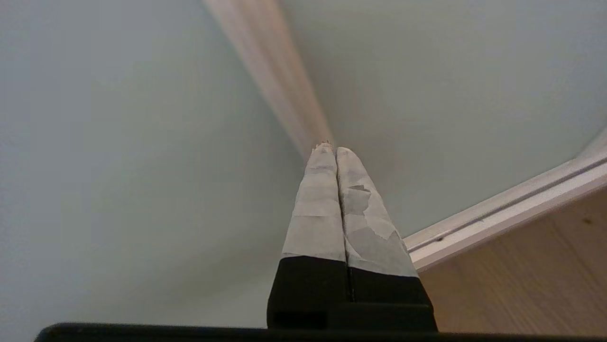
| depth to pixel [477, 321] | 612 millimeters. |
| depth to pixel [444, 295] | 647 millimeters. |
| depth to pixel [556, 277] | 595 millimeters. |
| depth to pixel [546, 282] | 602 millimeters. |
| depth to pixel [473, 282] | 648 millimeters. |
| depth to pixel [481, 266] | 661 millimeters. |
